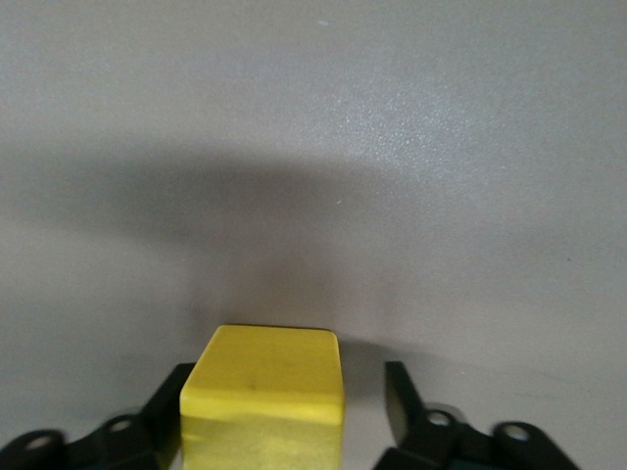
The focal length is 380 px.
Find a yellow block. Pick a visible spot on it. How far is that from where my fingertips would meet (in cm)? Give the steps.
Where the fingertips would meet: pixel (291, 374), depth ≈ 16.4 cm
Yellow block: pixel (262, 396), depth ≈ 11.2 cm
Forward = object depth - fingertip depth = 11.2 - 16.4 = -5.2 cm
Right of the fingertips ≈ -0.5 cm
Down from the fingertips ≈ -1.2 cm
Distance = √(forward² + right² + down²) = √((-5.2)² + (-0.5)² + (-1.2)²) = 5.4 cm
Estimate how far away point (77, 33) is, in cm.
13.4
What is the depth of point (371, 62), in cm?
13.6
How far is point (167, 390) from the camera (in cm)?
13.0
